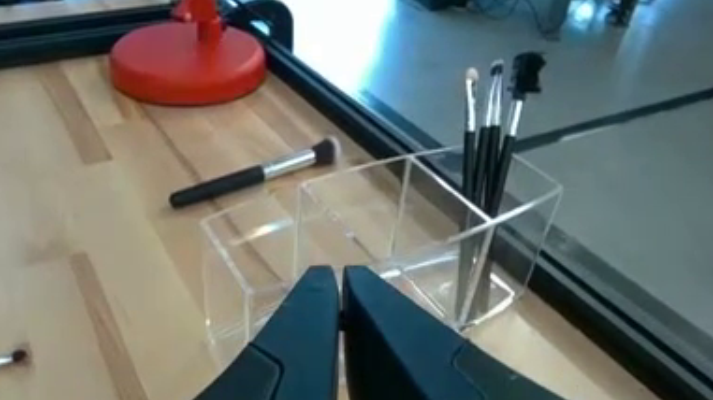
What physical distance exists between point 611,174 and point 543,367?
2.021 m

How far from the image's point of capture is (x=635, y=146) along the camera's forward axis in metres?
2.376

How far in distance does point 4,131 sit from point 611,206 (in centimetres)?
190.6

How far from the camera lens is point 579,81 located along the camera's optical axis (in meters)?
2.825

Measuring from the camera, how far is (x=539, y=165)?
86.22 inches

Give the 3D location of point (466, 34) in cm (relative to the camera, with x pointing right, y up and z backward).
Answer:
(55.2, 84.3, -316.7)

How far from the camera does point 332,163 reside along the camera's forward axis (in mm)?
468

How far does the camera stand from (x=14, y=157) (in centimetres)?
43.0

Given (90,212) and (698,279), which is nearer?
(90,212)

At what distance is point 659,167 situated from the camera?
7.418 feet

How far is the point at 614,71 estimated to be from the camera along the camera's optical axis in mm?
2944

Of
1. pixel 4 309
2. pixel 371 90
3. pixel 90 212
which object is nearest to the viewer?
pixel 4 309

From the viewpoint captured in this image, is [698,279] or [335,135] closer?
[335,135]

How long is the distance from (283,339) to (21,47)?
59.0cm

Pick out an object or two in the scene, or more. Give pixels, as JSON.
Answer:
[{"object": "clear holder", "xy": [397, 243]}]

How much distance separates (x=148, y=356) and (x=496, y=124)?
225 mm

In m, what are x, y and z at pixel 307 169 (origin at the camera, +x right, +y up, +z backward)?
(-0.038, 0.023, -0.461)

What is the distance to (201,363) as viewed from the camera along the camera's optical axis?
0.998 ft
